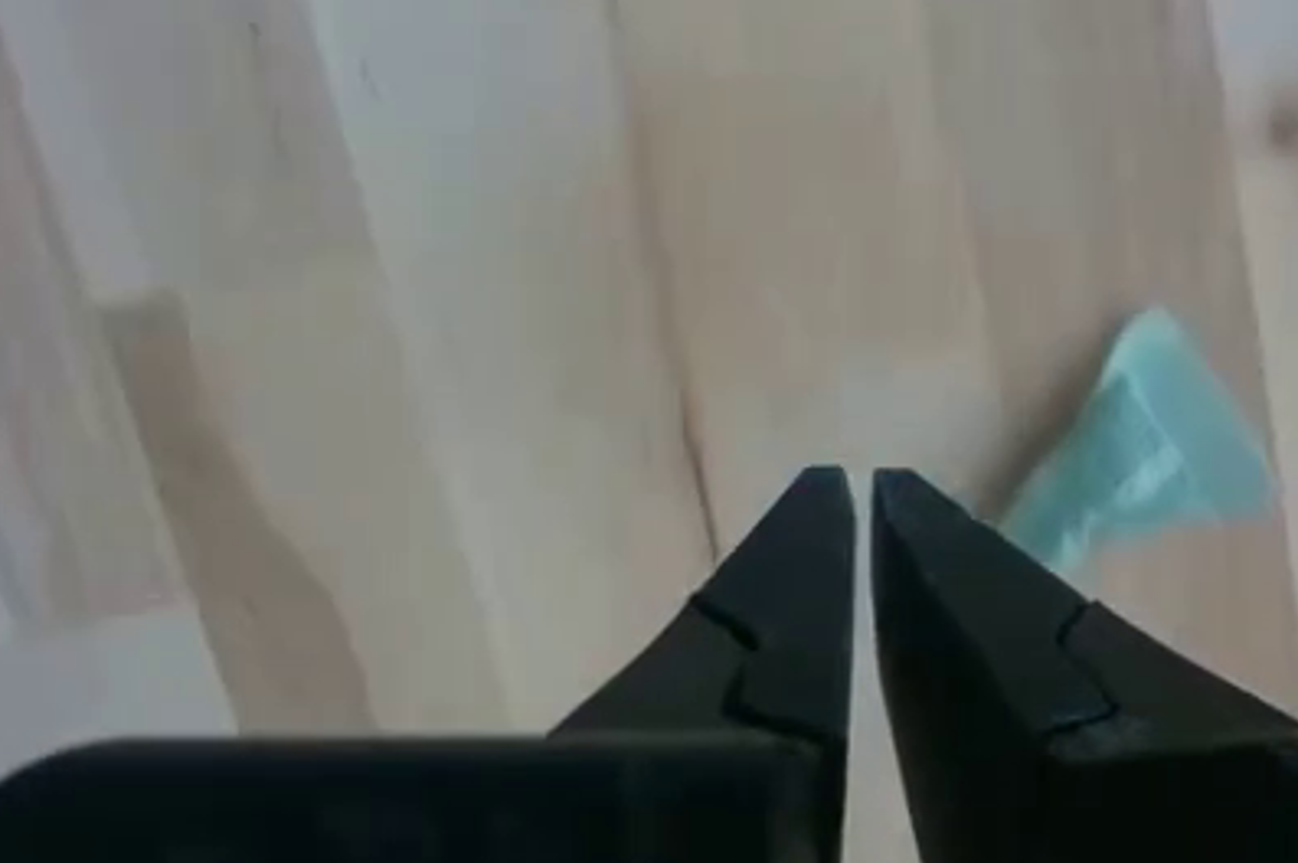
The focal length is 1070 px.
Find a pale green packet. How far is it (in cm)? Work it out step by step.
Position in the image: (1155, 465)
Edges: (1076, 419), (1230, 519)
Size in pixels = sqrt((1230 - 1076)**2 + (519 - 419)**2) = 184 px
Physical size ~ 3.2 cm
Distance = focal length * physical size / size in pixels = 1070 * 3.2 / 184 = 18.6 cm
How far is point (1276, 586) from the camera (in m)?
0.179
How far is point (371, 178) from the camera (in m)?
0.161
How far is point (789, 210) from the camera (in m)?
0.165
